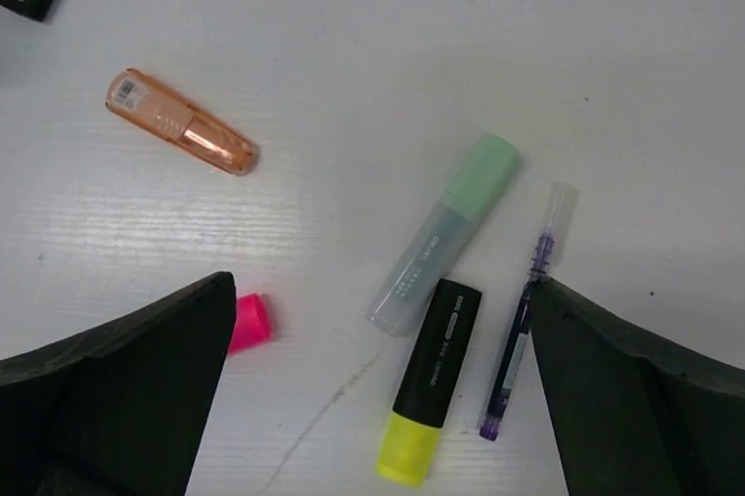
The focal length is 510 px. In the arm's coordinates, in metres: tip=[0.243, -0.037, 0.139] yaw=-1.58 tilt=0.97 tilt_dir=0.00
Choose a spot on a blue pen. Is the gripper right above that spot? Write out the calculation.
Blue pen: at (562, 194)
Where the gripper would land: (393, 279)
Gap right in the image ≈ 0.093 m
Gap up in the image ≈ 0.046 m
Image right, in the arm's axes = (cos(yaw), sin(yaw)) = (cos(-1.58), sin(-1.58)) = (-0.009, -1.000)
Image up, in the arm's axes = (-sin(yaw), cos(yaw)) = (1.000, -0.009)
Move = gap right · image right + gap up · image up = 0.093 · (-0.009, -1.000) + 0.046 · (1.000, -0.009) = (0.045, -0.093) m
New position = tip + move = (0.243, -0.037) + (0.045, -0.093) = (0.288, -0.130) m
Distance to move = √(0.045² + (-0.093)²) = 0.103 m
Lined up (within 0.02 m)? 0.103 ≥ 0.02, so no
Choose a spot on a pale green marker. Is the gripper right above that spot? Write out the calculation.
Pale green marker: at (480, 184)
Where the gripper would land: (393, 279)
Gap right in the image ≈ 0.045 m
Gap up in the image ≈ 0.048 m
Image right, in the arm's axes = (cos(yaw), sin(yaw)) = (cos(-1.58), sin(-1.58)) = (-0.009, -1.000)
Image up, in the arm's axes = (-sin(yaw), cos(yaw)) = (1.000, -0.009)
Move = gap right · image right + gap up · image up = 0.045 · (-0.009, -1.000) + 0.048 · (1.000, -0.009) = (0.048, -0.045) m
New position = tip + move = (0.243, -0.037) + (0.048, -0.045) = (0.291, -0.082) m
Distance to move = √(0.048² + (-0.045)²) = 0.066 m
Lined up (within 0.02 m)? 0.066 ≥ 0.02, so no
